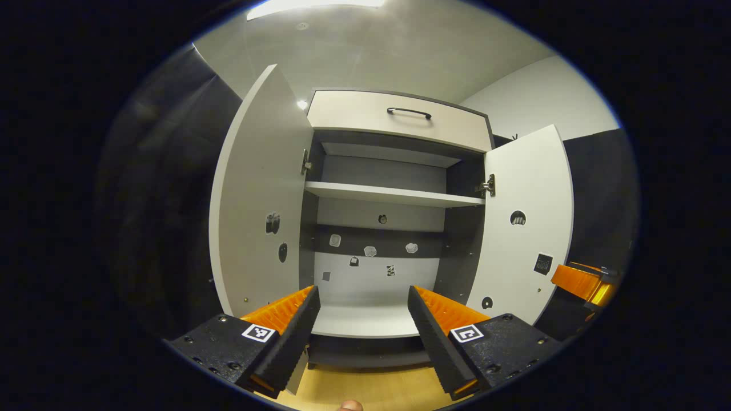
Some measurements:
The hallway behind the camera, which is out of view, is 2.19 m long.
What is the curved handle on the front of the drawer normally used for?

It is used to pull the drawer open and push it shut.

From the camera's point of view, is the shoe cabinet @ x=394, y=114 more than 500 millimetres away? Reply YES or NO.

NO

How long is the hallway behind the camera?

2.19 m long

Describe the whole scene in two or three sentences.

A wide-angle view shows a cabinet with both doors open and a closed drawer above them. The shelves inside look empty, and small dark and light patches are stuck to the doors and back panel. Two black and orange gripper fingers with square printed markers reach in from the bottom of the view.

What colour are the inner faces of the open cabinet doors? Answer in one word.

White

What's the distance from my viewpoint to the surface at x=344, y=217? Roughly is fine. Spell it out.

six hundred sixteen millimetres

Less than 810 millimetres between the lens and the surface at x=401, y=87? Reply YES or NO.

NO

